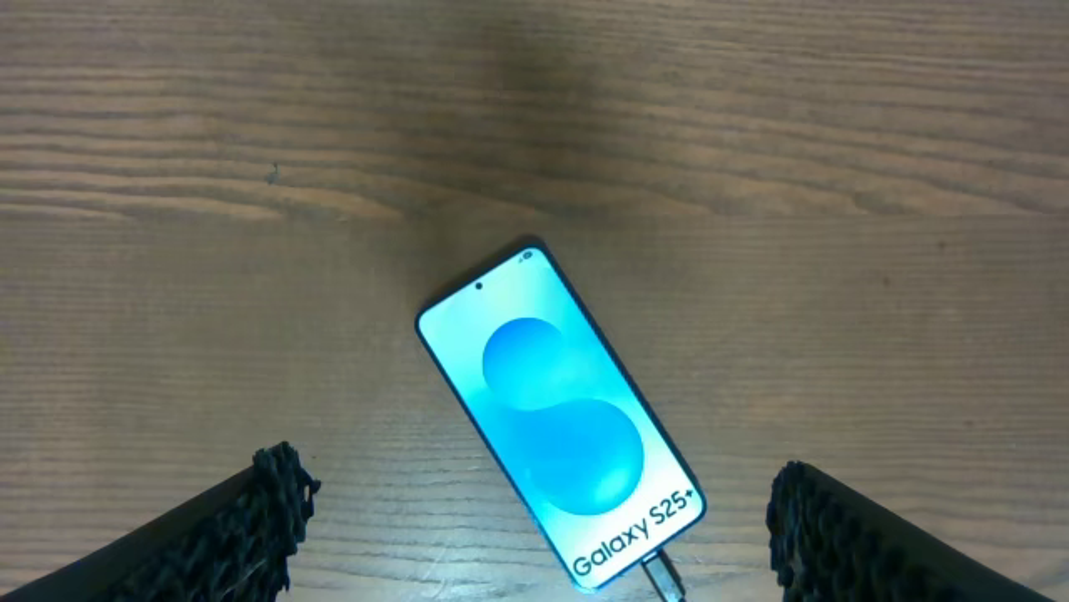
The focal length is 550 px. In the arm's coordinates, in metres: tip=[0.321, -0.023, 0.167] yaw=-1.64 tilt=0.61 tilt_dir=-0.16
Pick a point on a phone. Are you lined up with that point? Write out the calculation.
Phone: pixel (585, 452)
Going straight down, the gripper lands at: (513, 423)
Error right in the image ≈ 0.034 m
Error up in the image ≈ -0.013 m
Image right, in the arm's axes = (cos(yaw), sin(yaw)) = (cos(-1.64), sin(-1.64)) = (-0.069, -0.998)
Image up, in the arm's axes = (-sin(yaw), cos(yaw)) = (0.998, -0.069)
Move = error right · image right + error up · image up = 0.034 · (-0.069, -0.998) + (-0.013) · (0.998, -0.069) = (-0.015, -0.033) m
Target = tip + move = (0.321, -0.023) + (-0.015, -0.033) = (0.306, -0.056) m
Distance to move = √((-0.015)² + (-0.033)²) = 0.036 m
Lined up (within 0.02 m)? 0.036 ≥ 0.02, so no
